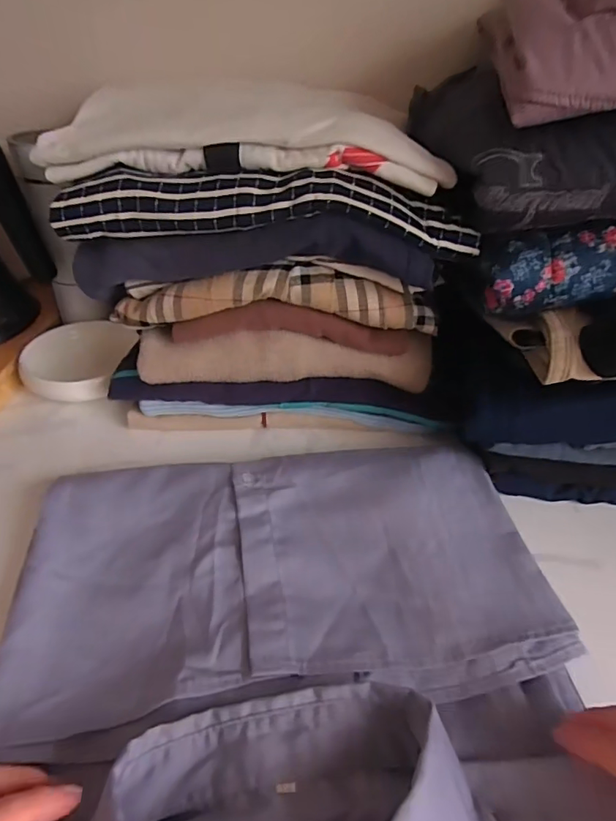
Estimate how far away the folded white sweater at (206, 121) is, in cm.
38.6
